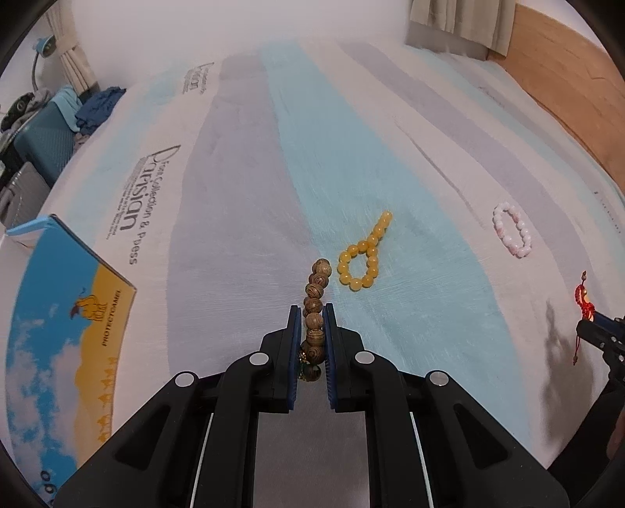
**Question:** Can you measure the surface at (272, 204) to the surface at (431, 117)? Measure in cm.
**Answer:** 39.1 centimetres

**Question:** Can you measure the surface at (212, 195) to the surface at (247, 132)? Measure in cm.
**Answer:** 15.8 centimetres

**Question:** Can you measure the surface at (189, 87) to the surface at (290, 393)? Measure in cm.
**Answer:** 84.2 centimetres

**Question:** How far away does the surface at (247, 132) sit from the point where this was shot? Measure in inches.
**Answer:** 13.9 inches

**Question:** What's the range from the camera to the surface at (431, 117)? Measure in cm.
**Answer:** 38.5 centimetres

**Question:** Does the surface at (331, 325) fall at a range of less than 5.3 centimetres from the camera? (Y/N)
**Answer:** N

